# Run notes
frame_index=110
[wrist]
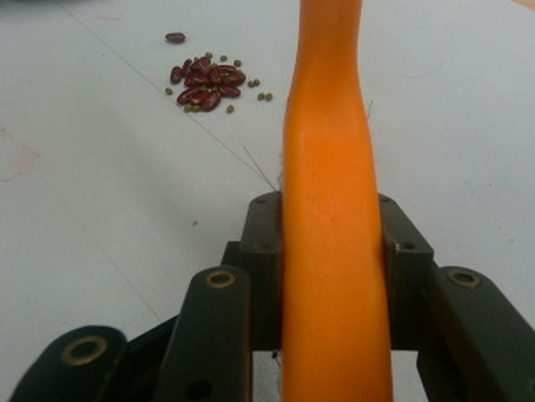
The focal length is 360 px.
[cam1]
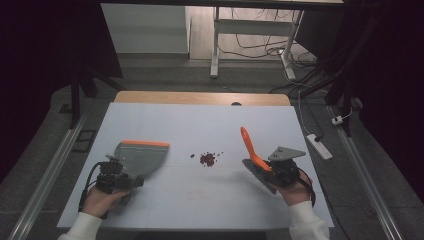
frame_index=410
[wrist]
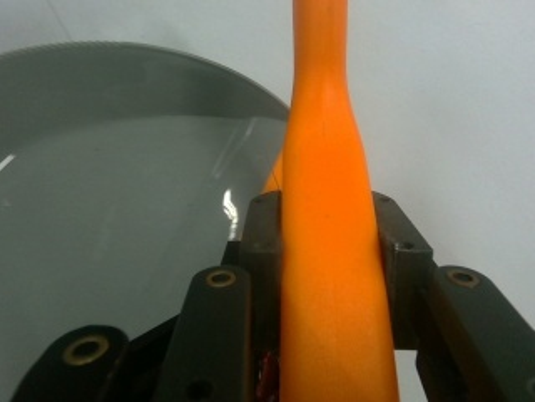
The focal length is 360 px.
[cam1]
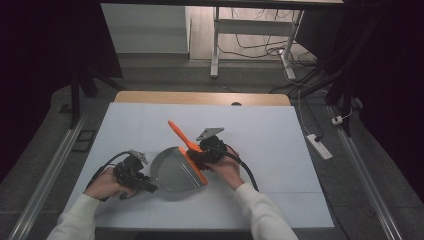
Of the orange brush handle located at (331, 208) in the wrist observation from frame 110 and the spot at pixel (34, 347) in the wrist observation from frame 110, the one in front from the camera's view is the orange brush handle located at (331, 208) in the wrist observation from frame 110.
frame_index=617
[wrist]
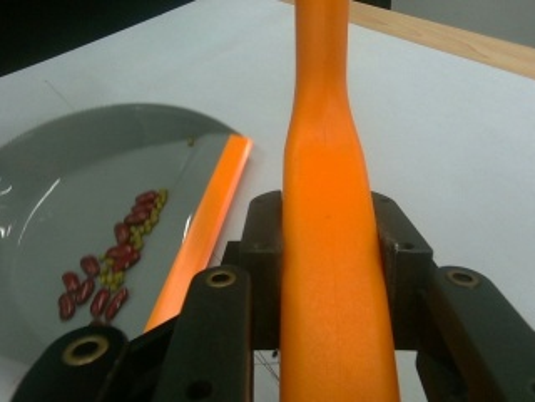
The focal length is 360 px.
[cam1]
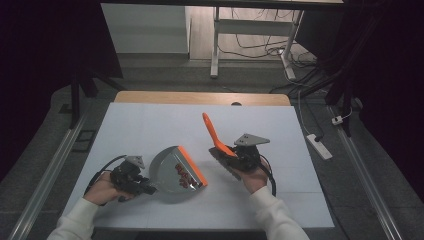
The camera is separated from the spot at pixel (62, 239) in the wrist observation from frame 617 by 0.245 m.
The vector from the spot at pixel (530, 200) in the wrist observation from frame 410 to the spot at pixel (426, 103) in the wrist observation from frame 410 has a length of 0.069 m.
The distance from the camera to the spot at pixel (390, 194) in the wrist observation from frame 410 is 0.163 m.
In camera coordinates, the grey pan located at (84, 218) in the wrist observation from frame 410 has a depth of 0.164 m.
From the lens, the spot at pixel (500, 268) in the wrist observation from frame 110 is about 0.188 m away.
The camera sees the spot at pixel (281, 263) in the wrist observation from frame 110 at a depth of 0.079 m.
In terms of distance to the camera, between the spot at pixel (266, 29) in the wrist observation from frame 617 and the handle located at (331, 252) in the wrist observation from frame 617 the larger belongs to the spot at pixel (266, 29) in the wrist observation from frame 617.
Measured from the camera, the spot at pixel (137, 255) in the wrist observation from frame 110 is 0.193 m away.
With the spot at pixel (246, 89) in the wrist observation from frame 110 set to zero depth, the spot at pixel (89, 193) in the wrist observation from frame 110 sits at -0.044 m.
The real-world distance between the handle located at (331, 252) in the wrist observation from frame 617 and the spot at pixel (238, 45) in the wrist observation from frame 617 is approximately 0.365 m.
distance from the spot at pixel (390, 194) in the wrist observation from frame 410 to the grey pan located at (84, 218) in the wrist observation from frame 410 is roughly 0.137 m
